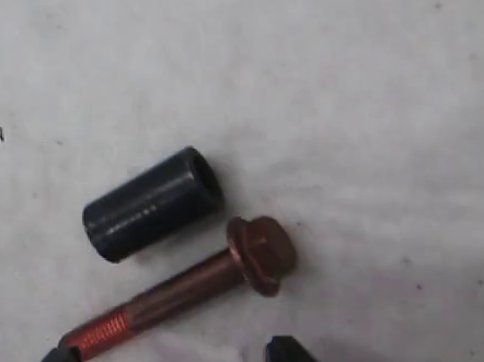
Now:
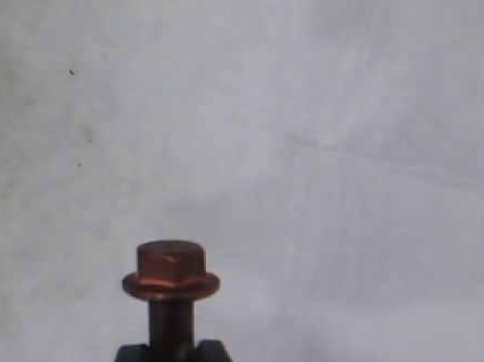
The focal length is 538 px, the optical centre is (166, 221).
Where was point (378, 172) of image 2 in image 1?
out of view
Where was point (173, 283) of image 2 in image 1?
moved
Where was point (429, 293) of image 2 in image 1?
out of view
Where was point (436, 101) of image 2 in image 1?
out of view
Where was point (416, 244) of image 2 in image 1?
out of view
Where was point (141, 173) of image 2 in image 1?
out of view
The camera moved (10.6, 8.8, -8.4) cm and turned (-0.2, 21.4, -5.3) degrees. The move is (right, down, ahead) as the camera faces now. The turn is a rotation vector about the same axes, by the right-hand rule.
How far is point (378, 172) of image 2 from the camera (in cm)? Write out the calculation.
Same point in image 1: out of view, so can't triangulate
Depth by eye ≈ 21.9 cm
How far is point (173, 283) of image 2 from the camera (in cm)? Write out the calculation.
Same point in image 1: it moved, so can't triangulate
Depth by eye ≈ 10.2 cm
